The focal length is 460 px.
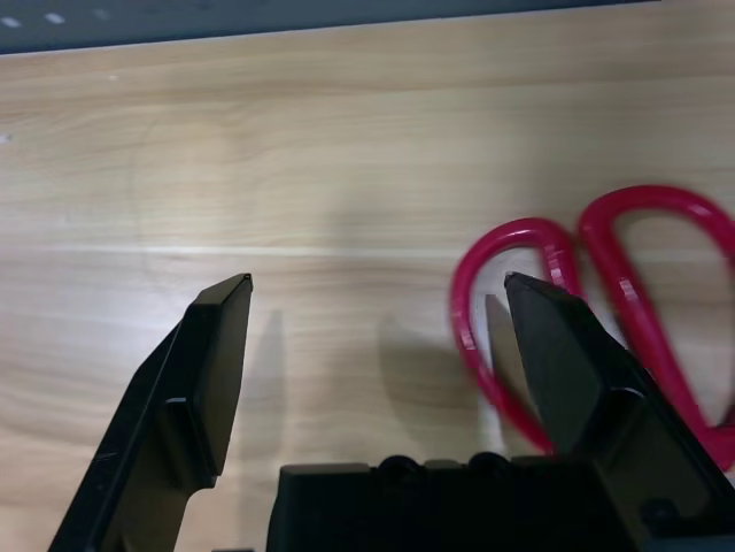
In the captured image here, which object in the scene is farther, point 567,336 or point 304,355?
point 304,355

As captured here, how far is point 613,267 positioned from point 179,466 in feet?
0.430

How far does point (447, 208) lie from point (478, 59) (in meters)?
0.063

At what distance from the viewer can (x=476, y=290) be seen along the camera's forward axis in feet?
0.521

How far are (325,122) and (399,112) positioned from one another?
3.2 cm

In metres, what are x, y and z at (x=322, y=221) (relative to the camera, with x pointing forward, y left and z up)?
(0.183, 0.018, 0.023)

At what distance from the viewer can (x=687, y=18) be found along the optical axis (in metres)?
0.159

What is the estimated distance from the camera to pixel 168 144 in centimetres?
20.8

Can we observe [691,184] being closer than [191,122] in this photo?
Yes

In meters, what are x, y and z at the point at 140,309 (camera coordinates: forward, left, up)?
(0.193, 0.096, -0.014)

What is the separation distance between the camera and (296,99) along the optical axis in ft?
0.649

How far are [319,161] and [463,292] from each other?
0.083 meters

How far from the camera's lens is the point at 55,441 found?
18.7cm

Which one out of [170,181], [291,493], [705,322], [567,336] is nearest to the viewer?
[291,493]

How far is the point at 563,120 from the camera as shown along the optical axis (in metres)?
0.165

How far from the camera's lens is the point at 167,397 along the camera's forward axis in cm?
7.4

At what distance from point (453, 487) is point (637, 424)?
0.038 metres

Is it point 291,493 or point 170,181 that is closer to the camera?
point 291,493

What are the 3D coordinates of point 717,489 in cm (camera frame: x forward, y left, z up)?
(6.6, -5.1, -3.1)

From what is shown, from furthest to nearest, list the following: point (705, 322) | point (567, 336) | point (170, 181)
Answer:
point (170, 181) → point (705, 322) → point (567, 336)

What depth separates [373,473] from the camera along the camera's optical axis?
66 millimetres

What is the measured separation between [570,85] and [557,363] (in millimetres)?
119

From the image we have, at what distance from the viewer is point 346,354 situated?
168mm
